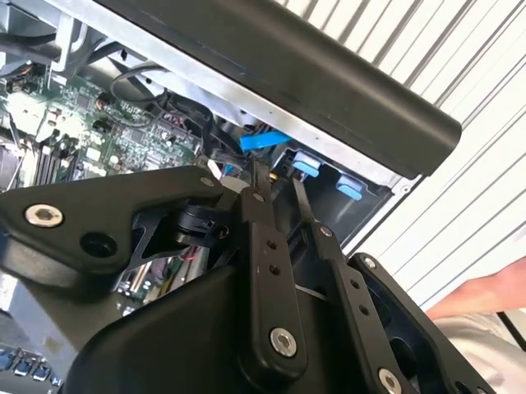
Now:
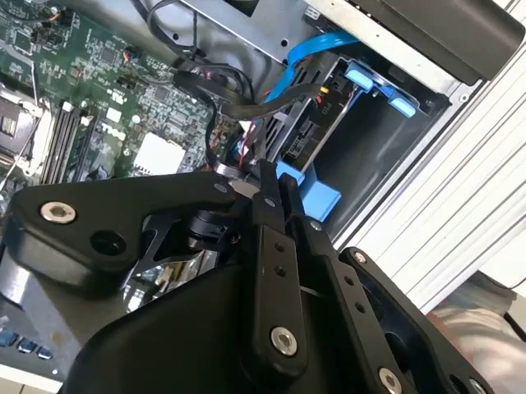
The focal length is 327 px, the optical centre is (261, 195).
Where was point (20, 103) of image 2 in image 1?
[3, 145]
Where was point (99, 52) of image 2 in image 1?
[75, 98]
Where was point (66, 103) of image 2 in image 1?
[45, 147]
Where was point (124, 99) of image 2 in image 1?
[102, 140]
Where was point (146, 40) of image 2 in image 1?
[119, 85]
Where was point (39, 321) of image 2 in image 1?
on the gripper
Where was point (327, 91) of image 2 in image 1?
[276, 178]
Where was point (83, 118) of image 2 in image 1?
[63, 160]
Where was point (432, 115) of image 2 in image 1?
[380, 196]
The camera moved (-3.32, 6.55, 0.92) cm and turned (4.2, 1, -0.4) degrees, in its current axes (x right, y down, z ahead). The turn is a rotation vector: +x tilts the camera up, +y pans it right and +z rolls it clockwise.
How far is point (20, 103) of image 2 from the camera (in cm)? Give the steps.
Match in image 1: (3, 145)
Lens distortion: small
Without the rotation = (3, 145) rotated by (-4.2, -1, 0.4) degrees = (-4, 167)
Shift in y = 167 - 103 = 64 px
Pixels from centre = 167 - 195 = -28 px
Depth = (focal length × move down - pixels from centre × move ahead) / shift = (327 × 6.55 - (-28) × 0.92) / 64 = (2141.85 - (-25.76)) / 64 = 2167.61 / 64 = 33.9 cm
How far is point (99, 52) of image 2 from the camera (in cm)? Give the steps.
Match in image 1: (75, 98)
Lens distortion: small
Without the rotation = (75, 98) rotated by (-4.2, -1, 0.4) degrees = (72, 121)
Shift in y = 121 - 52 = 69 px
Pixels from centre = 121 - 195 = -74 px
Depth = (focal length × move down - pixels from centre × move ahead) / shift = (327 × 6.55 - (-74) × 0.92) / 69 = (2141.85 - (-68.08)) / 69 = 2209.93 / 69 = 32.0 cm
